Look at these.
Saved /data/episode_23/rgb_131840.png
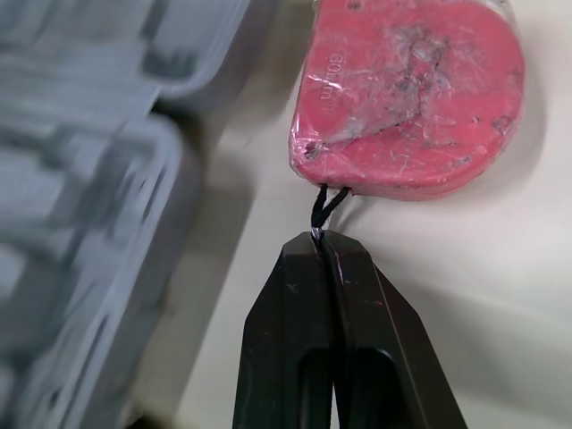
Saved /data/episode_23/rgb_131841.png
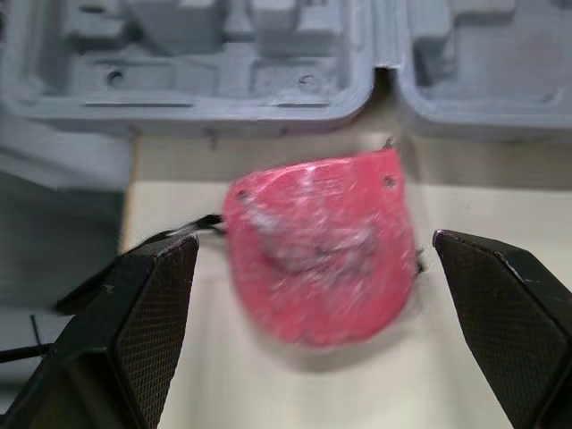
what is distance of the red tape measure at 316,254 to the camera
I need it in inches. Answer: 4.2
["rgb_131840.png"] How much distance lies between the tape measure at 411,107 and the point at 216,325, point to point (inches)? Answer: 3.2
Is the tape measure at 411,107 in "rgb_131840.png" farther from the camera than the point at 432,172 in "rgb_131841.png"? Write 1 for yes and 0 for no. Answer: 0
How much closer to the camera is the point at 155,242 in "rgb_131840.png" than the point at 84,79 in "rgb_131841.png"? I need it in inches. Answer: 1.0
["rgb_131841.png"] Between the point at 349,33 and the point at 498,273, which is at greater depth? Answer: point at 349,33
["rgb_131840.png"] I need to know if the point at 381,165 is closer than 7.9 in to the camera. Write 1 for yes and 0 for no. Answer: 1
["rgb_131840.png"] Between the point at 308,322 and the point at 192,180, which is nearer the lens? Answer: point at 308,322
